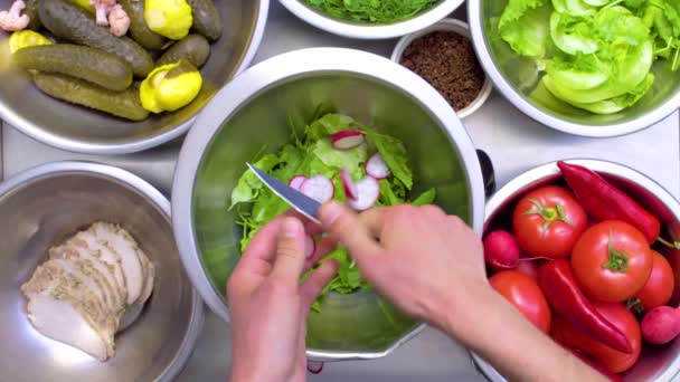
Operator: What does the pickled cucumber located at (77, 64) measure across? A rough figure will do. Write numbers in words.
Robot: Twenty-nine millimetres.
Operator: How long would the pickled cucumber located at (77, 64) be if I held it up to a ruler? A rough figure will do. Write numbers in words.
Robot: One hundred nine millimetres.
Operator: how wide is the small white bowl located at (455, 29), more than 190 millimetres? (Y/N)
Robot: N.
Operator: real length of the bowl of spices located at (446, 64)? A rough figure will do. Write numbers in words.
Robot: Ninety-seven millimetres.
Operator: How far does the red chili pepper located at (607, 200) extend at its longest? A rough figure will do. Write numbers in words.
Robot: One hundred twelve millimetres.
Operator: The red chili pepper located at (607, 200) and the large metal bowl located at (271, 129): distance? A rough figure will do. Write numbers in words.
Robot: Three hundred eighteen millimetres.
